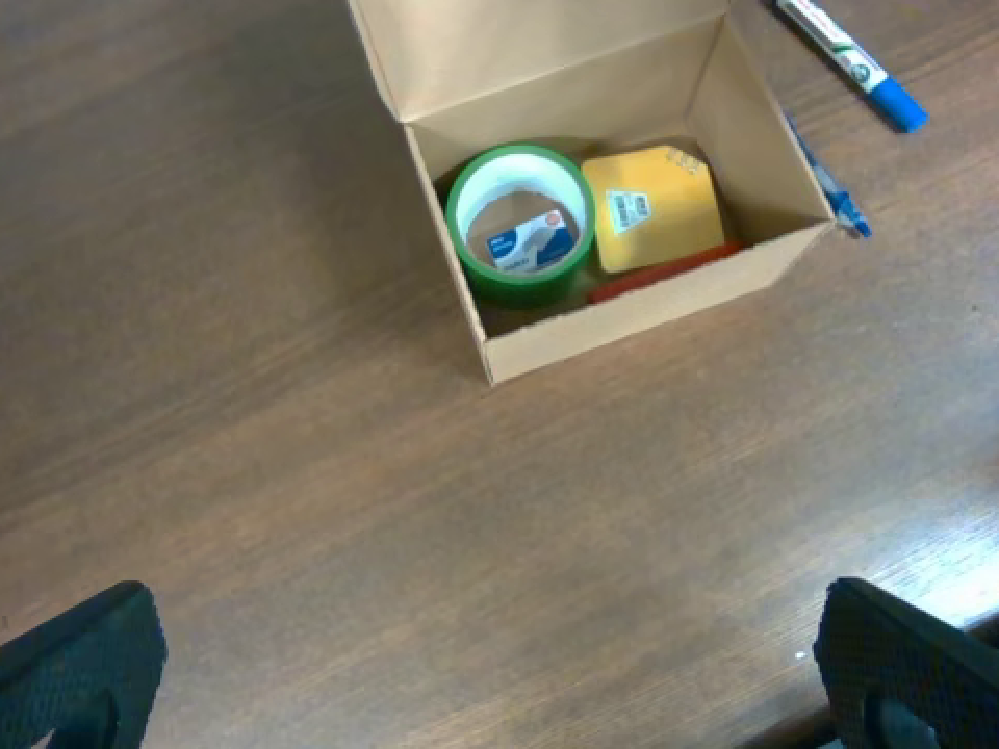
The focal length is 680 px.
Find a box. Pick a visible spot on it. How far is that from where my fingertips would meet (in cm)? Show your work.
Where the fingertips would meet: pixel (493, 614), depth ≈ 9.5 cm
Box: pixel (583, 75), depth ≈ 37.7 cm
Ahead = object depth − fingertip depth = 37.7 − 9.5 = 28.2 cm
Right of the fingertips ≈ 4.8 cm
Down from the fingertips ≈ -20.1 cm
Distance = √(ahead² + right² + down²) = √(28.2² + 4.8² + (-20.1)²) = 35.0 cm
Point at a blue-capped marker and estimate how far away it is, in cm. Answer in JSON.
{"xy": [883, 90], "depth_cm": 44.6}
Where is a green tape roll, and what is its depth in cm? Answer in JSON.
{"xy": [508, 169], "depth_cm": 42.4}
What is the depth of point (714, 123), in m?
0.419
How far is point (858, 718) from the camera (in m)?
0.086
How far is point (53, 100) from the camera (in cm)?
49.6
